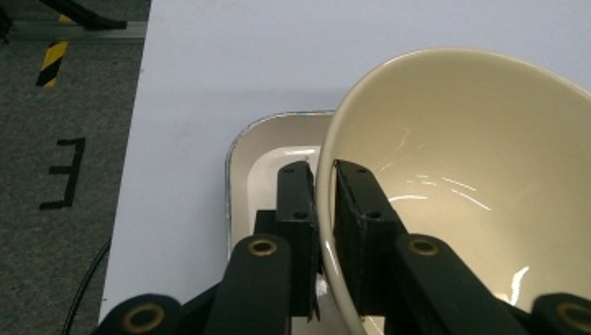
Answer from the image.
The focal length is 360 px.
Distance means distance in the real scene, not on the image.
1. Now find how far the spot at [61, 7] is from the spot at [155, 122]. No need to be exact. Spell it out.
forty-four inches
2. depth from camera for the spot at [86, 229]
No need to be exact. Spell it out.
thirty-one inches
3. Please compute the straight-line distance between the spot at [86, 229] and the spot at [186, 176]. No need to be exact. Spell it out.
thirty inches
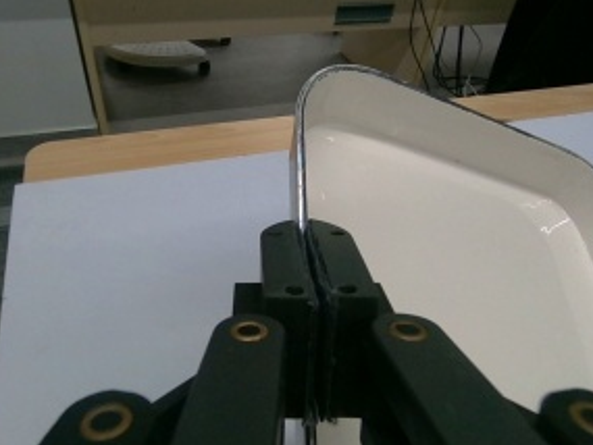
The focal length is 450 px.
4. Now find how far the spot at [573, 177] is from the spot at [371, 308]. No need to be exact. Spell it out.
eight inches
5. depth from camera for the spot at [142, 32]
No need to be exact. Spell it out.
fifty-two inches
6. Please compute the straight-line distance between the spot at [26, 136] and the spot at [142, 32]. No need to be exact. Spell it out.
nineteen inches
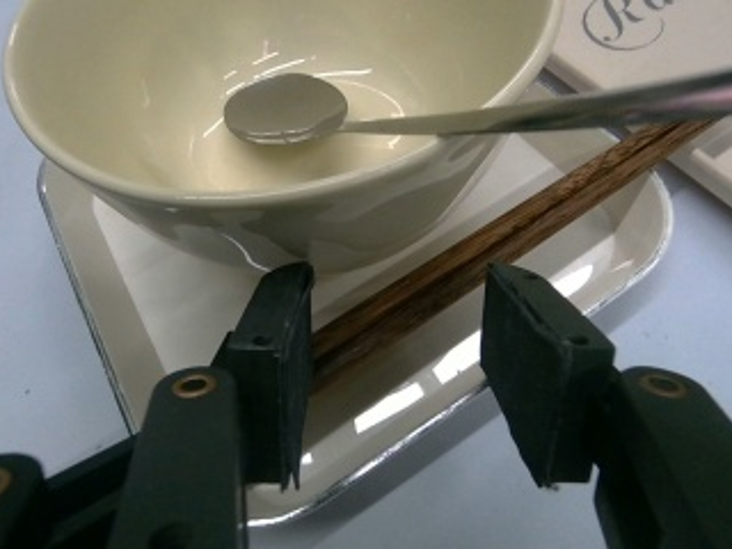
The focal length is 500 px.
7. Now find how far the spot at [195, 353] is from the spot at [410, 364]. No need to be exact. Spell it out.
two inches
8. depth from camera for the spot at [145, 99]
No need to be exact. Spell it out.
six inches
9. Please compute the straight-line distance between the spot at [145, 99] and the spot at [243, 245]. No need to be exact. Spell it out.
three inches
